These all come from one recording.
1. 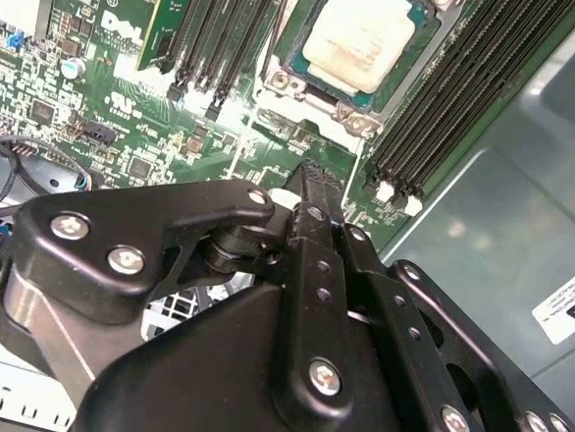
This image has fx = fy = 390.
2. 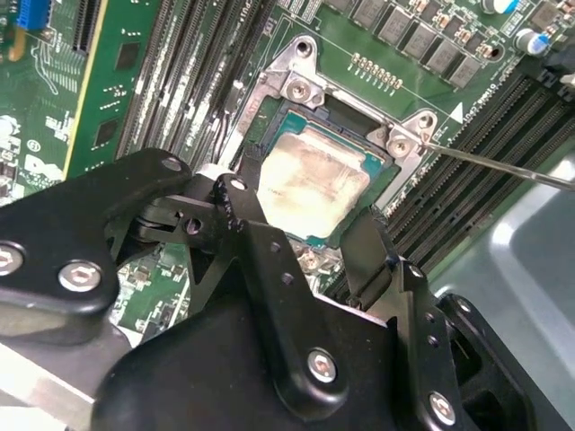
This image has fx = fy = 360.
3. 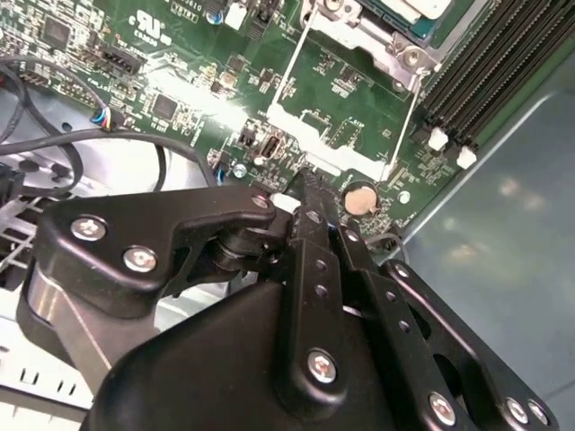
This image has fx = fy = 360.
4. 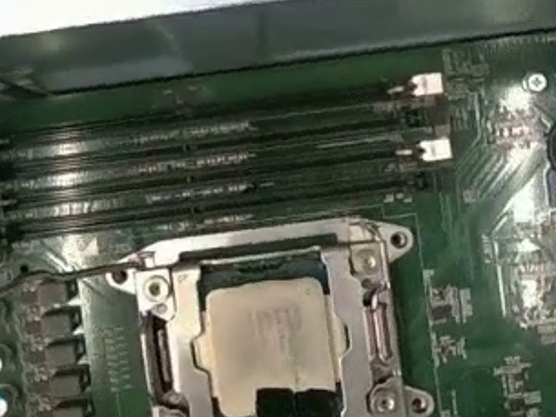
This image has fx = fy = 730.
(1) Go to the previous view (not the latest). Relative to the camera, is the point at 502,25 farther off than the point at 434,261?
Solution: no
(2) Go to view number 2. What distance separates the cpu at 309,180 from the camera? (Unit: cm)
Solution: Depth: 14.9 cm.
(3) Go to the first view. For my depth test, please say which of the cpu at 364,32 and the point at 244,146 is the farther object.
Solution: The point at 244,146.
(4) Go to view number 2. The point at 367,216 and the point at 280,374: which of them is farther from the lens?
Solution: It would be the point at 367,216.
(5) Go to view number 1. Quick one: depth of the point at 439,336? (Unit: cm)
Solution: Depth: 10.5 cm.
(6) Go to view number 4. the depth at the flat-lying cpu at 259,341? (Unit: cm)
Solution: I'd say 23.9 cm.
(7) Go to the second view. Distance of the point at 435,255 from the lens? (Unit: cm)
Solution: 17.9 cm or so.
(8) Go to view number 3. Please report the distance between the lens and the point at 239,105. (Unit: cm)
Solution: It's about 18.9 cm away.
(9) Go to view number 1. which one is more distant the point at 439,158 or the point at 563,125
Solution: The point at 439,158, by depth.
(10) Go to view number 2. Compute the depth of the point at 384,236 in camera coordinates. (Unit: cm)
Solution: 13.4 cm.
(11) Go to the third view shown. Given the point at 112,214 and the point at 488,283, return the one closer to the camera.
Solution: the point at 112,214
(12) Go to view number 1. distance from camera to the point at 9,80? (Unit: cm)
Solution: The depth is 20.1 cm.
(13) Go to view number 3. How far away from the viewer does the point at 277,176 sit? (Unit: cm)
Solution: About 21.2 cm.
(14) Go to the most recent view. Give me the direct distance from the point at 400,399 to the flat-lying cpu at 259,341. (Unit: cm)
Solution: About 5.0 cm apart.
